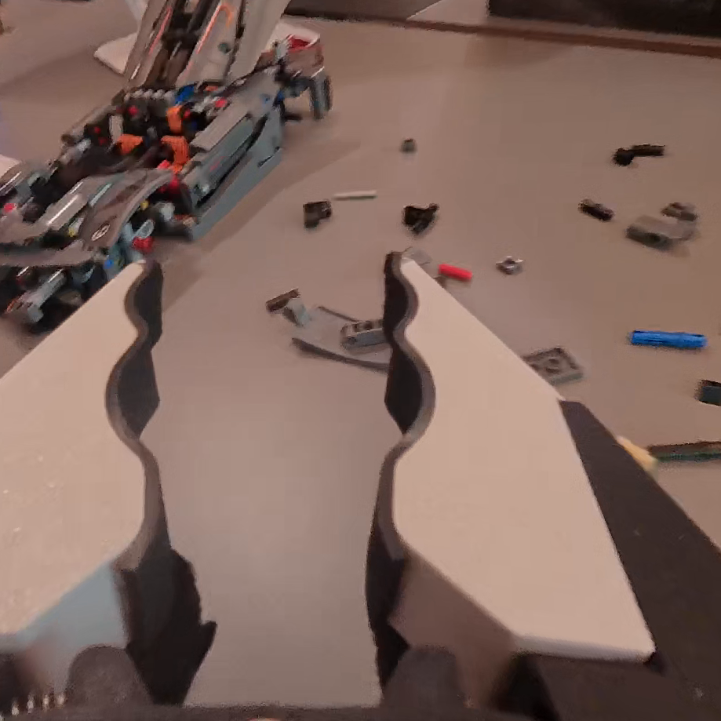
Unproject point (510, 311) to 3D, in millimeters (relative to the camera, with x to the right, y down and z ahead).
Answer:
(60, -22, 281)

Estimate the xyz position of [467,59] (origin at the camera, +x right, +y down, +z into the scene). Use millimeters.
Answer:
(78, -236, 498)

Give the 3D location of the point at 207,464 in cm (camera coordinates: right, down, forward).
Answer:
(-5.9, 3.9, 23.3)

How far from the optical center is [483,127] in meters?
0.408

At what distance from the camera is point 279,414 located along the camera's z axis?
248 mm

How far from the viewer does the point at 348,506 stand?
216 mm

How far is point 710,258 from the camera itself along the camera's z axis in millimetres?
295

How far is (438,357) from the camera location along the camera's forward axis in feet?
0.340

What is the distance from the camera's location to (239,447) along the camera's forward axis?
237 millimetres

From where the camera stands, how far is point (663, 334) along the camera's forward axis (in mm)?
255

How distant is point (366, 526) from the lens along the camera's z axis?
0.692ft

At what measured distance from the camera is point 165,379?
0.267 m

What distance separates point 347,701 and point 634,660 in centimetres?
12.7
